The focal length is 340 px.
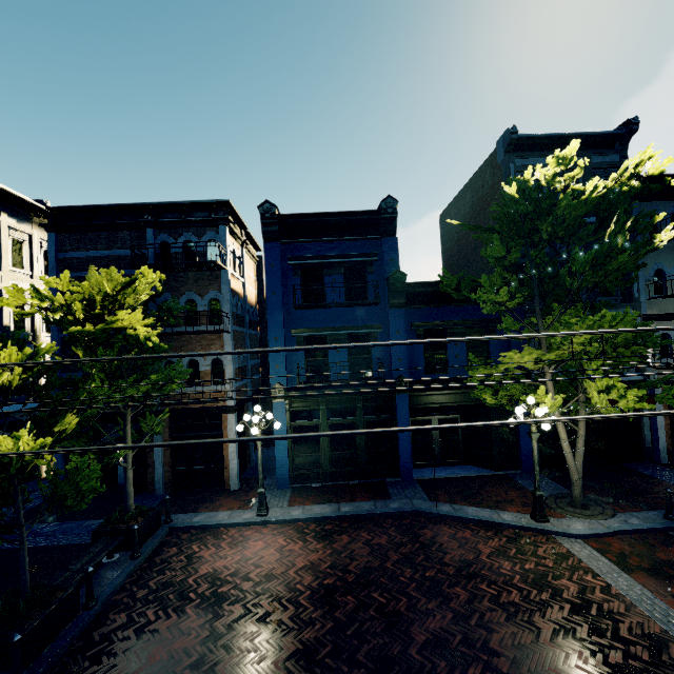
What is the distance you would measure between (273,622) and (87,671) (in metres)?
3.34

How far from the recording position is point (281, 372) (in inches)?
540

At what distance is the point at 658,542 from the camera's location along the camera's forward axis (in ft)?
29.4

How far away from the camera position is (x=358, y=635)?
6609 millimetres

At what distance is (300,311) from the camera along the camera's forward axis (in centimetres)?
1409

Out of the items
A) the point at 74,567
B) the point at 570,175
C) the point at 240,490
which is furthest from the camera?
the point at 240,490

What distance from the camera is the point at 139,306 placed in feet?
27.3

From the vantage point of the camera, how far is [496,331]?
14.3m

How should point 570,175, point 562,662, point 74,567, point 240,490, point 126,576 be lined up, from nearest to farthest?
point 562,662 < point 74,567 < point 126,576 < point 570,175 < point 240,490

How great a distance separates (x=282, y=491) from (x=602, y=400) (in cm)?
1125

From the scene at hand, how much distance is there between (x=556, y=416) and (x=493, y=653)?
704 centimetres

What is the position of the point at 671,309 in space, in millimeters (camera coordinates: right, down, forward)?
(14643, -1222, 14758)

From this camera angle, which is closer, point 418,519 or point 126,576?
point 126,576

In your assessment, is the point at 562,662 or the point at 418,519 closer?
the point at 562,662

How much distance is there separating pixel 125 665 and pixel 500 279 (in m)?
13.7

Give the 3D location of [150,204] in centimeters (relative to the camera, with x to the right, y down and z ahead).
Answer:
(-767, -542, 1383)

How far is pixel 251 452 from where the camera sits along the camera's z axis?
1675 cm

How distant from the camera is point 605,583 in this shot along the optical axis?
25.0 ft

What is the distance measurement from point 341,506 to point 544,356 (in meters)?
8.13

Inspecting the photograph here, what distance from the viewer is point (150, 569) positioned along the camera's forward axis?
9.05 meters

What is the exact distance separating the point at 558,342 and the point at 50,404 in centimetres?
1276

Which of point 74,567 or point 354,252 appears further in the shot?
point 354,252

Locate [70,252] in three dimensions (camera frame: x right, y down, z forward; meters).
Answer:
(-11.12, -3.53, 14.04)
